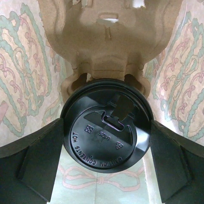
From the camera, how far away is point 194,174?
6.7 cm

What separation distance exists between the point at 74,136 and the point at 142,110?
6.2cm

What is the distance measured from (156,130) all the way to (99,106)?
2.04 inches

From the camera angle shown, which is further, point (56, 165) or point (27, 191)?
point (56, 165)

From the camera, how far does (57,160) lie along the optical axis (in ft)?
0.414

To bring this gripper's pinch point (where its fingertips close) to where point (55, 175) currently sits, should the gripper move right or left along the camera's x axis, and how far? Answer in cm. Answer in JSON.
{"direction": "left", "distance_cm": 3.8}

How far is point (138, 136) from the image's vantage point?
14.4 cm

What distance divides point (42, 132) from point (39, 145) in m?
0.015

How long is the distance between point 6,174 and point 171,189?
0.082 metres

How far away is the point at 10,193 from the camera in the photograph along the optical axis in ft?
0.230

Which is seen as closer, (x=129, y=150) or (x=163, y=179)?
(x=163, y=179)

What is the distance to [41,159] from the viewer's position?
0.096 meters

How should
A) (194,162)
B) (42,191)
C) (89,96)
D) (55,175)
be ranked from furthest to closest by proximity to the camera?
(89,96) > (55,175) > (42,191) > (194,162)

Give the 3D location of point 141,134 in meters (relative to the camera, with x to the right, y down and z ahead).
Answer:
(0.034, 0.028, 0.143)

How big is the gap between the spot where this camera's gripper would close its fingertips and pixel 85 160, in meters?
0.040

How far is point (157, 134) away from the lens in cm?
11.7

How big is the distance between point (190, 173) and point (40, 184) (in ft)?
0.259

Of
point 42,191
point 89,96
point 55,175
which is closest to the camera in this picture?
point 42,191

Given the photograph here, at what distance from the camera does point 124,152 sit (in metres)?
0.149

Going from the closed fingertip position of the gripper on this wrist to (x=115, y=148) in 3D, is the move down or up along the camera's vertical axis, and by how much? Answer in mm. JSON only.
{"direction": "down", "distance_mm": 24}

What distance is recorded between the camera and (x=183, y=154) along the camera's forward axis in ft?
0.253

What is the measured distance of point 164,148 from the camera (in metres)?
0.103

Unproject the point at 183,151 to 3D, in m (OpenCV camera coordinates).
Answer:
(0.039, 0.024, 0.078)

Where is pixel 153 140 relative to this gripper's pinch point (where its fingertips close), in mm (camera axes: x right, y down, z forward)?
(36, 12, -21)

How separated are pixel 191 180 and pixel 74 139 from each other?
97 millimetres

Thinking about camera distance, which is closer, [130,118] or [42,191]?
[42,191]

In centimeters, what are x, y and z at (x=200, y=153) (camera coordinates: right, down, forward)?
(4.4, 2.3, 7.1)
